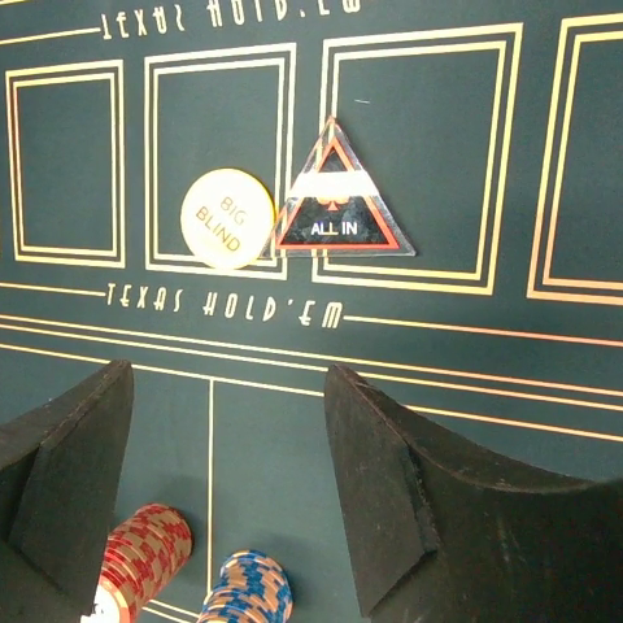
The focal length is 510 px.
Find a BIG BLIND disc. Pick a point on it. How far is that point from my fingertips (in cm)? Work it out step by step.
Where the fingertips would meet: pixel (228, 374), depth ≈ 14.9 cm
BIG BLIND disc: pixel (229, 218), depth ≈ 25.2 cm
Forward = object depth − fingertip depth = 25.2 − 14.9 = 10.3 cm
Right of the fingertips ≈ -0.2 cm
Down from the fingertips ≈ -6.3 cm
Total distance = √(forward² + right² + down²) = √(10.3² + (-0.2)² + (-6.3)²) = 12.1 cm
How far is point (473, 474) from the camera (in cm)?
7.1
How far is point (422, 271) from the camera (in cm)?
22.5
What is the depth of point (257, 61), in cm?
23.6
